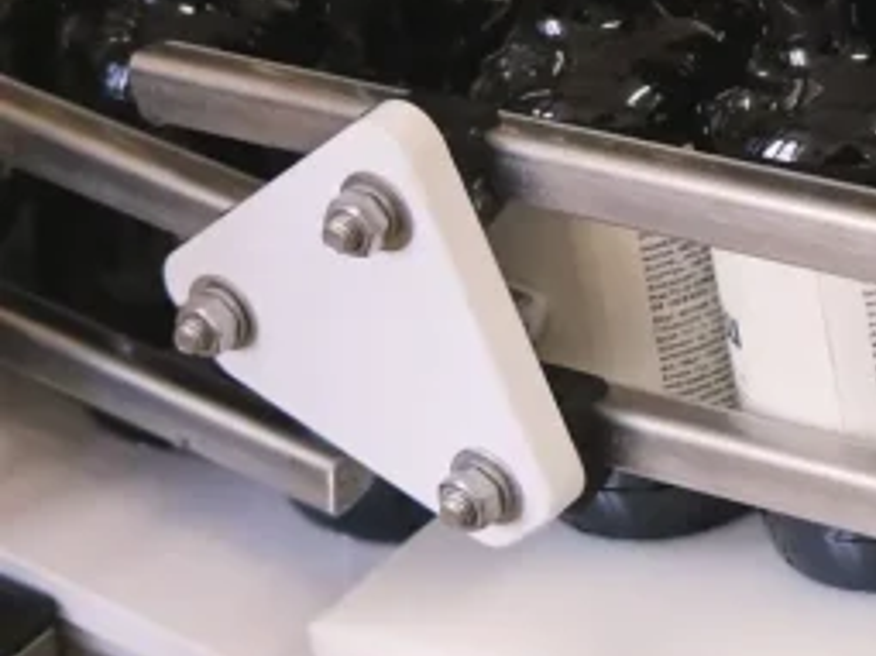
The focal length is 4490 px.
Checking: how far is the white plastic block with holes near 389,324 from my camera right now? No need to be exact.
1000 mm.
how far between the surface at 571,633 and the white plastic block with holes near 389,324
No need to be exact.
88 mm.
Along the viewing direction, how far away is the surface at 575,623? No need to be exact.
1034 mm.
